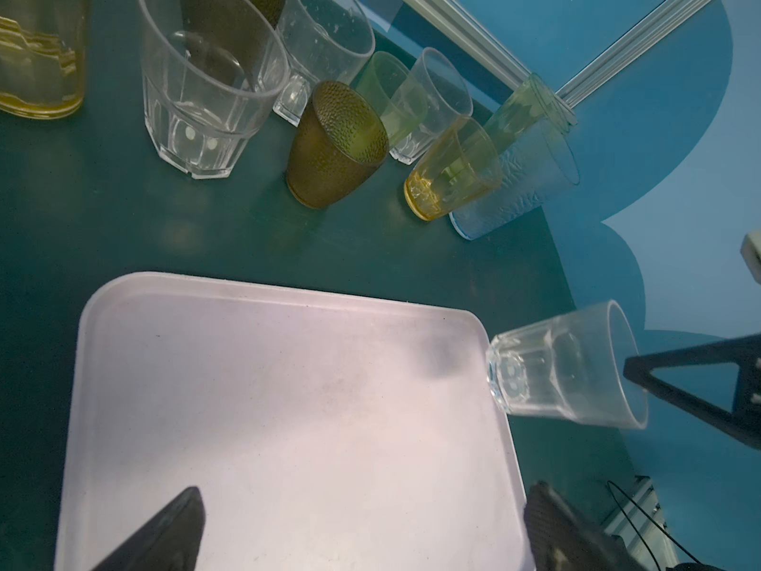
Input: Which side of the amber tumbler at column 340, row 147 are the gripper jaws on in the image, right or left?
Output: right
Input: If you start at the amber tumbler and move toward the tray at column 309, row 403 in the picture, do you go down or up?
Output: down
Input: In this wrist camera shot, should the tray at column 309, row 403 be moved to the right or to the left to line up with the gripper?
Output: right
